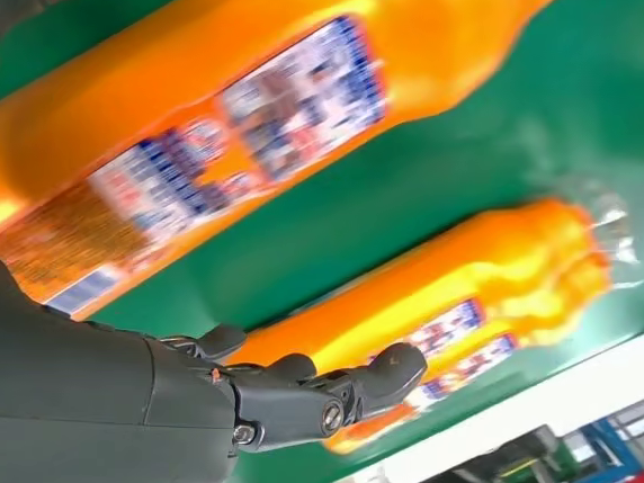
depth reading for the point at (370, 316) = 30 cm
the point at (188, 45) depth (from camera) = 16 cm
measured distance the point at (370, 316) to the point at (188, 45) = 20 cm
